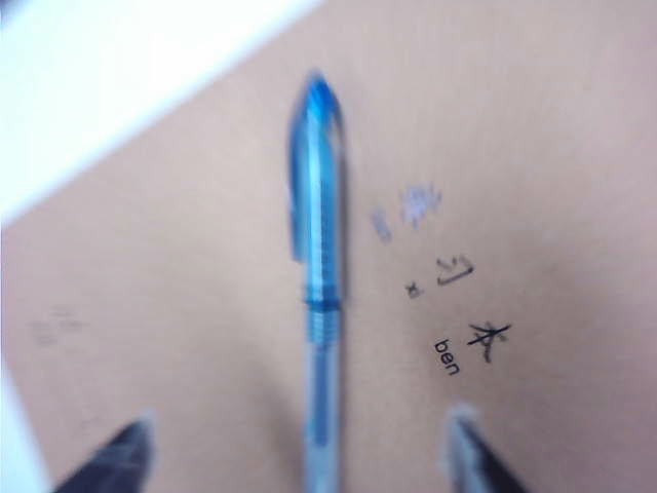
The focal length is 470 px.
Operator: Guess how far the spot at pixel (179, 175) is from the lens. Report lengths in mm.
Robot: 160 millimetres
Operator: which of the spot at pixel (611, 283) and the spot at pixel (165, 438) does the camera see from farther away
Robot: the spot at pixel (165, 438)
Operator: how far away is the spot at pixel (165, 438) from the spot at pixel (136, 251)
Report lengths in mm.
Robot: 66 millimetres
